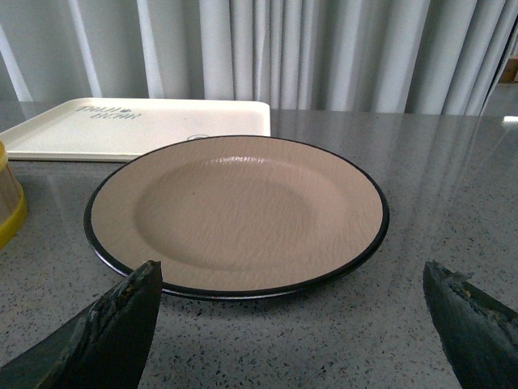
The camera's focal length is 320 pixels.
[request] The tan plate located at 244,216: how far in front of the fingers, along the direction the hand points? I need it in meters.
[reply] 0.151 m
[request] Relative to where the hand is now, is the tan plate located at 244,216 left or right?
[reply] left
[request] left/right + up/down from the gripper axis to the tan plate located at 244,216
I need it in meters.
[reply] 0.021 m to the left; 0.079 m down
